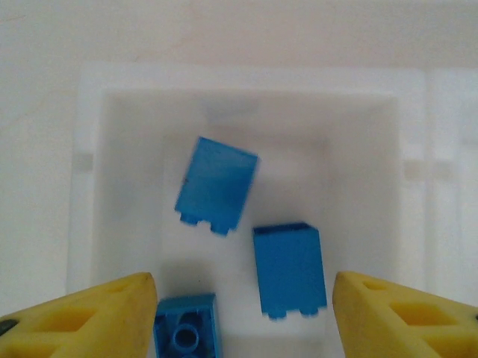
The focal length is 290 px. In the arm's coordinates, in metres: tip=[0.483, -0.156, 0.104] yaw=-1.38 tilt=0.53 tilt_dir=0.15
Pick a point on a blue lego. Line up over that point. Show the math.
Blue lego: pixel (287, 247)
Going straight down, the gripper lands at: (240, 250)
Offset right in the picture ≈ 0.022 m
Offset up in the picture ≈ 0.005 m
Picture right, in the arm's axes = (cos(yaw), sin(yaw)) = (cos(-1.38), sin(-1.38)) = (0.190, -0.982)
Picture up, in the arm's axes = (-sin(yaw), cos(yaw)) = (0.982, 0.190)
Move = offset right · picture right + offset up · picture up = 0.022 · (0.190, -0.982) + 0.005 · (0.982, 0.190) = (0.009, -0.021) m
Goal = tip + move = (0.483, -0.156) + (0.009, -0.021) = (0.492, -0.177) m
Distance to move = √(0.009² + (-0.021)²) = 0.023 m
Lined up before moving (within 0.02 m)? 0.023 ≥ 0.02, so no
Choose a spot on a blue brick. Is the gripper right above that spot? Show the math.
Blue brick: pixel (187, 327)
Going straight down, the gripper lands at: (240, 250)
Offset right in the picture ≈ -0.028 m
Offset up in the picture ≈ -0.036 m
Picture right, in the arm's axes = (cos(yaw), sin(yaw)) = (cos(-1.38), sin(-1.38)) = (0.190, -0.982)
Picture up, in the arm's axes = (-sin(yaw), cos(yaw)) = (0.982, 0.190)
Move = offset right · picture right + offset up · picture up = -0.028 · (0.190, -0.982) + (-0.036) · (0.982, 0.190) = (-0.041, 0.021) m
Goal = tip + move = (0.483, -0.156) + (-0.041, 0.021) = (0.442, -0.135) m
Distance to move = √((-0.041)² + 0.021²) = 0.046 m
Lined up (within 0.02 m)? 0.046 ≥ 0.02, so no
